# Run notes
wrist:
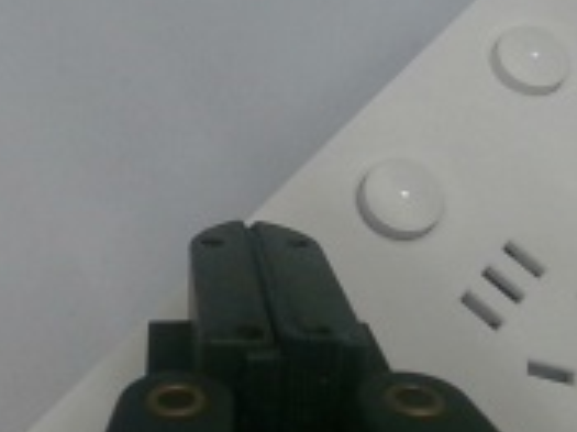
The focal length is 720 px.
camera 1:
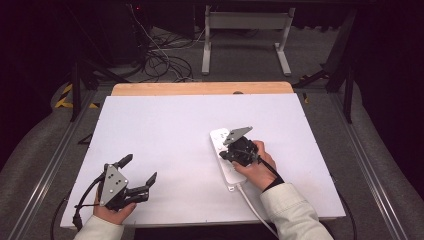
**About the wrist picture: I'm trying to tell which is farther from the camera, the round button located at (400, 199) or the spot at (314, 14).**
spot at (314, 14)

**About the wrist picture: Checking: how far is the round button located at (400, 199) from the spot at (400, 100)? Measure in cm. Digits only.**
2.2

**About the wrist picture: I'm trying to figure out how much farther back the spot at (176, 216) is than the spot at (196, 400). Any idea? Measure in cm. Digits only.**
8.7

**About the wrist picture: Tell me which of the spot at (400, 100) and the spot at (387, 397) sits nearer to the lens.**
spot at (387, 397)

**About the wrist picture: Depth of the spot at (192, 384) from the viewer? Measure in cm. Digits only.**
7.1

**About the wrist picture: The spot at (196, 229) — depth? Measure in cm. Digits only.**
15.5

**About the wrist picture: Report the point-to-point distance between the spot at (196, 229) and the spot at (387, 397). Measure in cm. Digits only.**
9.0

